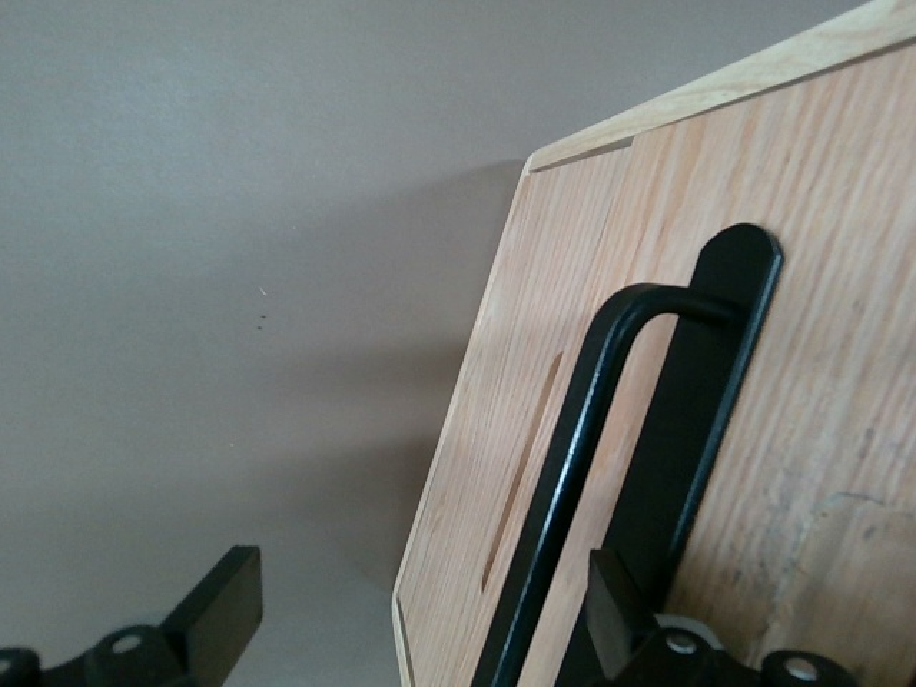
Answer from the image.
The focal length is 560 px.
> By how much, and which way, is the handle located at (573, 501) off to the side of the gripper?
Right: 3.8 centimetres.
